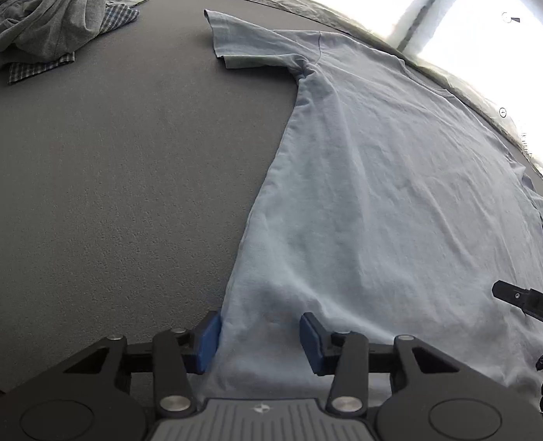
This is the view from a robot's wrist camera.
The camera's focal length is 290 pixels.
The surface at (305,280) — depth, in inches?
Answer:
7.0in
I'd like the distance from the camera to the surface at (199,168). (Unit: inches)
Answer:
8.8in
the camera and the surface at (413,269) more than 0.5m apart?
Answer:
no
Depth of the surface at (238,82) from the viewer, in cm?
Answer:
30.6cm
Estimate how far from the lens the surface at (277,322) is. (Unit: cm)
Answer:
15.7cm
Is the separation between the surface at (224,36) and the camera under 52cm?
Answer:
yes
